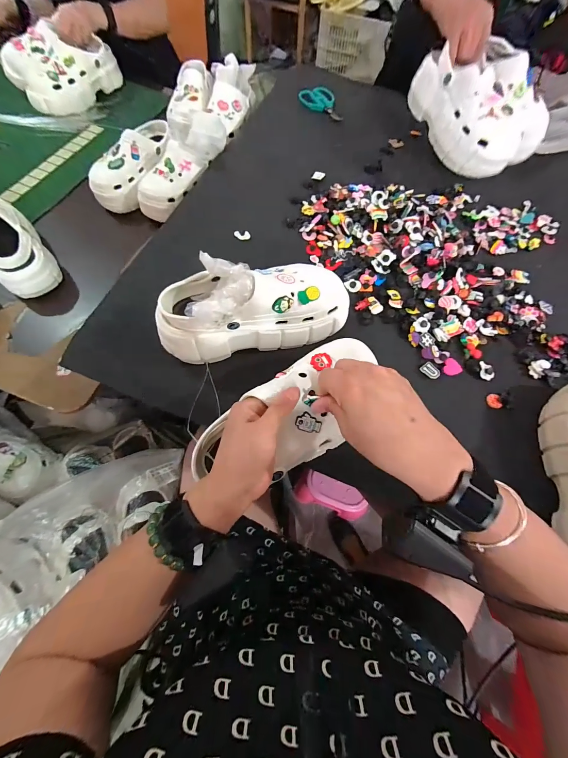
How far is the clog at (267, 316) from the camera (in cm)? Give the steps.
Edges: (156, 328), (348, 293)
Real size ≈ 26.8 cm
Size in pixels = sqrt((348 - 156)^2 + (328 - 293)^2) = 195 px
Focal length ≈ 290 px
Depth = focal length * real size / size in pixels = 290 * 26.8 / 195 = 39.9 cm
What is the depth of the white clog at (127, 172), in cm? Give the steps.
Edges: (155, 119), (115, 214)
Real size ≈ 23.5 cm
Size in pixels = sqrt((155 - 115)^2 + (214 - 119)^2) = 103 px
Depth = focal length * real size / size in pixels = 290 * 23.5 / 103 = 66.2 cm
